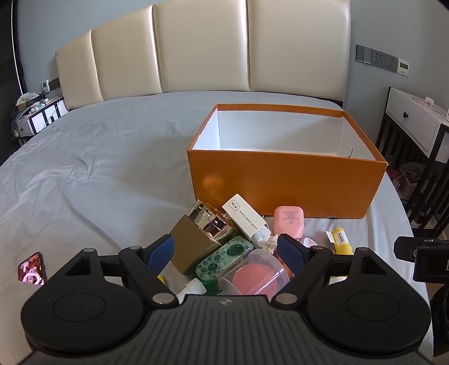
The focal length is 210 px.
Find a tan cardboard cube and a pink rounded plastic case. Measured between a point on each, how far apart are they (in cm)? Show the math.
Tan cardboard cube: pixel (189, 246), depth ≈ 24.9 cm
Pink rounded plastic case: pixel (289, 220), depth ≈ 27.3 cm
Gap across the image ≈ 13.4 cm
Depth gap = 27.3 - 24.9 = 2.4 cm
Distance = √(gap across the image² + depth gap²) = √(13.4² + 2.4²) = 13.6 cm
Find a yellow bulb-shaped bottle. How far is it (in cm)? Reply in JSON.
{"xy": [342, 240], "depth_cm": 25.7}
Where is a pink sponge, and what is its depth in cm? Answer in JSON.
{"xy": [254, 274], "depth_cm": 21.5}
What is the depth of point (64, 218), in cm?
34.6
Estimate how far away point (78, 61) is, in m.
0.926
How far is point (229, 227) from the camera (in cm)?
26.3
